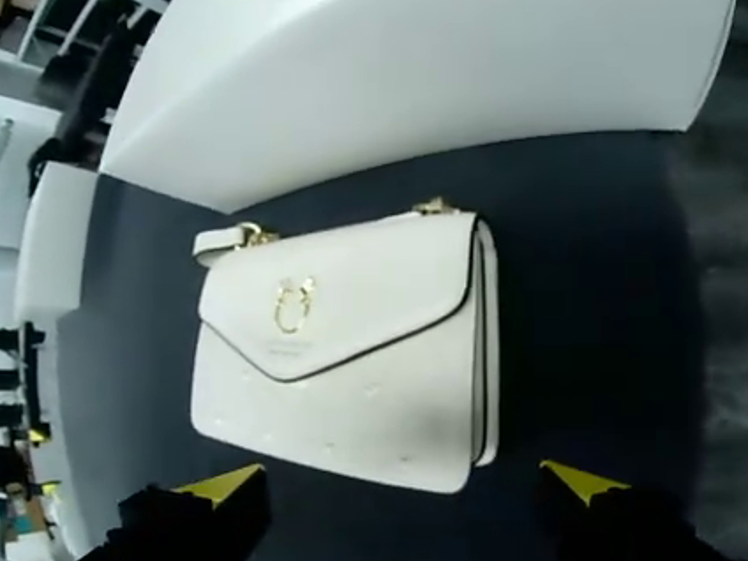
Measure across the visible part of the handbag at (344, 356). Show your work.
Actual size ≈ 12.9 cm
Endpoints: (344, 228), (344, 475)
Size in pixels = 475 - 228 = 247 px
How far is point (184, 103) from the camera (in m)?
0.15
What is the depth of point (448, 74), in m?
0.16
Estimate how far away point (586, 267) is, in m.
0.19
